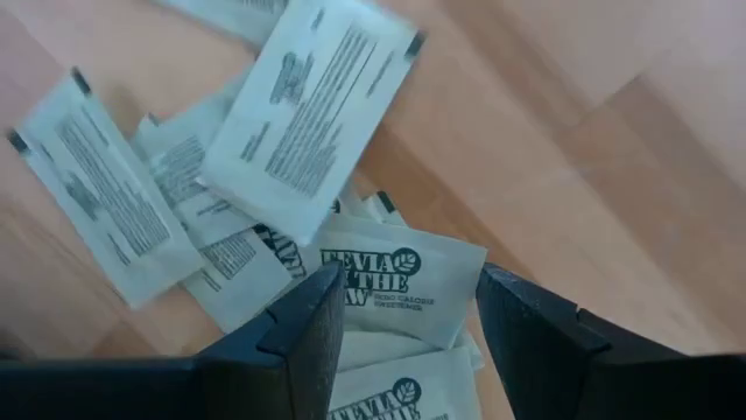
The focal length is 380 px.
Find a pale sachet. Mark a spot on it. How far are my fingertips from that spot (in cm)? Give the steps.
Where the fingertips would meet: pixel (415, 276), depth ≈ 10.9 cm
Pale sachet: pixel (71, 145), depth ≈ 11.2 cm
Forward = object depth - fingertip depth = 11.2 - 10.9 = 0.3 cm
Right of the fingertips ≈ -10.2 cm
Down from the fingertips ≈ -3.8 cm
Straight-line distance = sqrt(forward^2 + right^2 + down^2) = sqrt(0.3^2 + (-10.2)^2 + (-3.8)^2) = 10.9 cm
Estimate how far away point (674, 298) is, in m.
0.107
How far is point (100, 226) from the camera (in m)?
0.115
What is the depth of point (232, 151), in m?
0.107
